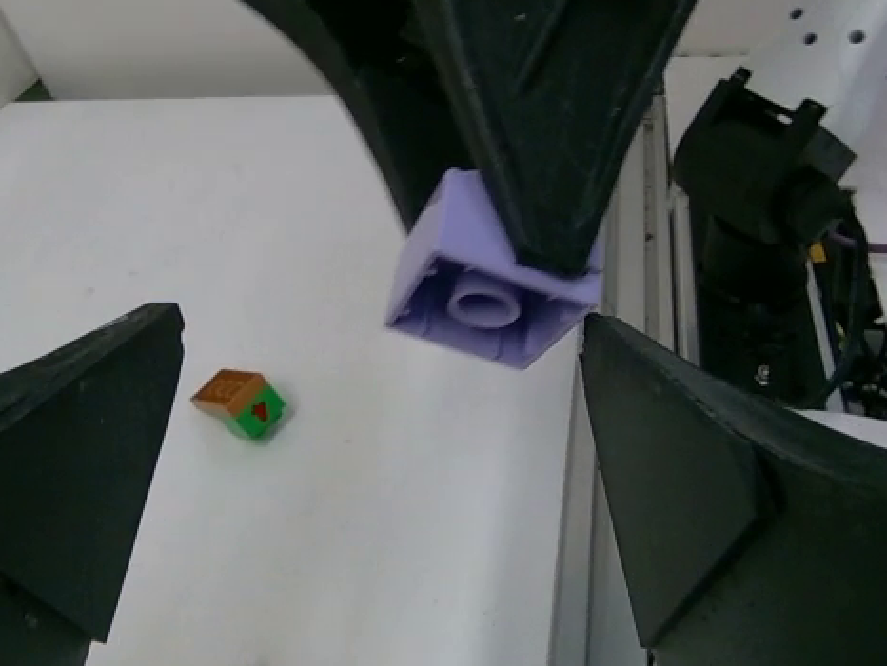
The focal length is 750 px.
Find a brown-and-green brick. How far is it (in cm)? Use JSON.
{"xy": [240, 404], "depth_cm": 46.6}
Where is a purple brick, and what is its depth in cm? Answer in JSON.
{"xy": [493, 297], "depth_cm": 14.1}
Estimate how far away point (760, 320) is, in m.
0.480
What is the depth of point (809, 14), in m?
0.396
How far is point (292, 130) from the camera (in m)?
0.746
